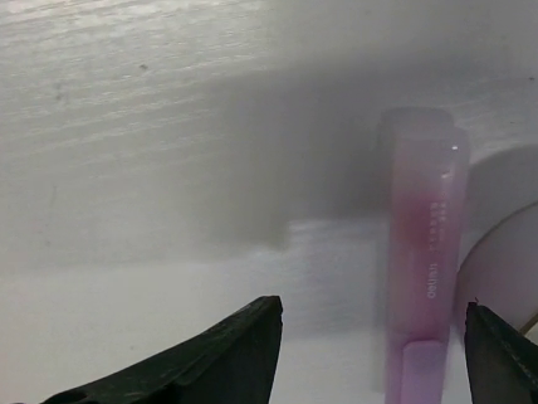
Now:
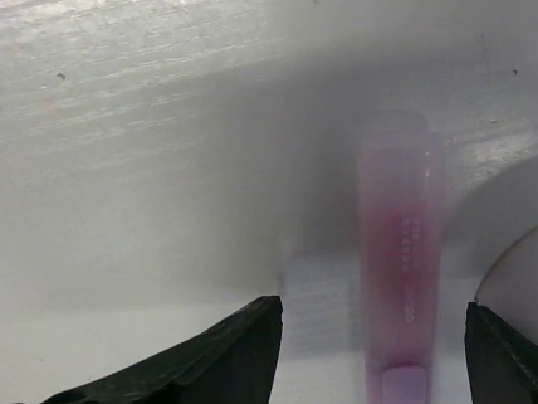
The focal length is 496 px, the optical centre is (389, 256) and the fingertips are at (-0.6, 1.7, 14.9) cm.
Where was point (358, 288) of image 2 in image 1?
[384, 267]
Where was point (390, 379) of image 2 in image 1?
[410, 353]
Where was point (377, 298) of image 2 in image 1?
[403, 277]
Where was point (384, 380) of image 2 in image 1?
[404, 354]
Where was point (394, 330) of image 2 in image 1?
[416, 306]
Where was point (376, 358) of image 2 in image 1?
[398, 332]
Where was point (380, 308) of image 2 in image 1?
[405, 286]
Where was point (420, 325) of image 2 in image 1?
[440, 301]
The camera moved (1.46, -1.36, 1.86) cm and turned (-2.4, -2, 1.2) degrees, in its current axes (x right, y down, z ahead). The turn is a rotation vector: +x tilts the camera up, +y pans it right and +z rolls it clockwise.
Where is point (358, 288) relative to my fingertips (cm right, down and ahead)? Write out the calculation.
Match in image 1: (384, 267)
Lens distortion: small
With the camera's turn undone = (384, 267) rotated by (2.4, 2, -1.2) degrees = (401, 246)
Shift in x = 401 - 358 = 43 px
Pixels from centre = 401 - 389 = 12 px
Depth = (focal length × move right - pixels from centre × move ahead) / shift = (496 × 1.46 - 12 × 1.86) / 43 = (724.16 - 22.32) / 43 = 701.84 / 43 = 16.3 cm
Right of the camera = (x - centre x) × depth / focal length = (358 - 389) × 16.3 / 496 = -1.0 cm
Down from the camera = (y - centre y) × depth / focal length = (288 - 256) × 16.3 / 496 = 1.1 cm
From the fingertips = (right, down, depth) - fingertips = (-1.0, 1.1, 16.3) - (-0.6, 1.7, 14.9) = (-0.4, -0.6, 1.4) cm
Between the fingers? maybe
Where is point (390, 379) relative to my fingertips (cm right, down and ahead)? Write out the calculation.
Match in image 1: (410, 353)
Lens distortion: small
With the camera's turn undone = (410, 353) rotated by (2.4, 2, -1.2) degrees = (429, 331)
Shift in y = 331 - 379 = -48 px
Pixels from centre = 331 - 256 = 75 px
Depth = (focal length × move down - pixels from centre × move ahead) / shift = (496 × (-1.36) - 75 × 1.86) / (-48) = (-674.56 - 139.5) / (-48) = -814.06 / (-48) = 17.0 cm
Right of the camera = (x - centre x) × depth / focal length = (390 - 389) × 17.0 / 496 = 0.0 cm
Down from the camera = (y - centre y) × depth / focal length = (379 - 256) × 17.0 / 496 = 4.2 cm
From the fingertips = (right, down, depth) - fingertips = (0.0, 4.2, 17.0) - (-0.6, 1.7, 14.9) = (0.6, 2.5, 2.1) cm
Between the fingers? no
